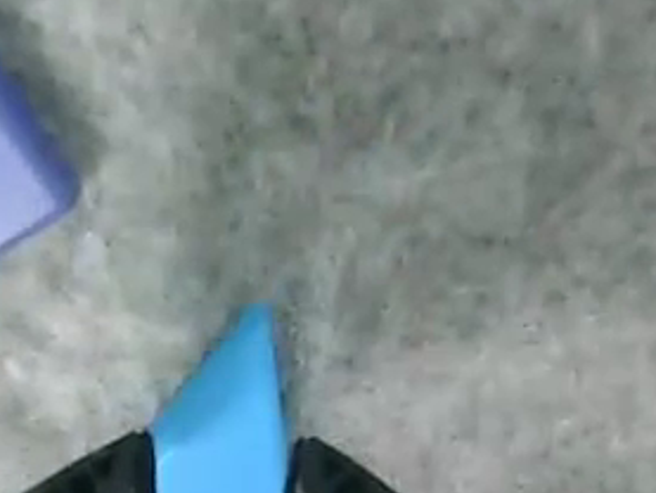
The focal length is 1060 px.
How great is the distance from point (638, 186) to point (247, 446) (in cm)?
5.6

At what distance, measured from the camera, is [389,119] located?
125 mm

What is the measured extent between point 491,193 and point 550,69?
0.015 m

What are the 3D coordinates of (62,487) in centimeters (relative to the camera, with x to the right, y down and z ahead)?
(-2.8, 2.5, 11.0)

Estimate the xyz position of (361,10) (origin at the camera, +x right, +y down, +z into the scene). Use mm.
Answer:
(4, -26, 120)

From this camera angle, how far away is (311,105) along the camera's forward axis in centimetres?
12.4

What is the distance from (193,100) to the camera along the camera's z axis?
0.122m

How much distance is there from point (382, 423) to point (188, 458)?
0.085 ft

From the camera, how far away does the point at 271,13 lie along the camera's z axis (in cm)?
12.0

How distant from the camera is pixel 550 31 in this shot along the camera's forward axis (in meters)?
0.122

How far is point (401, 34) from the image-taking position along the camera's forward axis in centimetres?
12.1

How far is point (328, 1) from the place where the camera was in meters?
0.119

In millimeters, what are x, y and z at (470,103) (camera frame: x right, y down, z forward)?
(16, -16, 124)

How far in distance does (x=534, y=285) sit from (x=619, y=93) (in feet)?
0.081

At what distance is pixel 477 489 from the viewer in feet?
0.471

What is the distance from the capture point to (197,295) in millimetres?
131

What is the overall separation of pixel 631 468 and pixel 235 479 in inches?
2.07
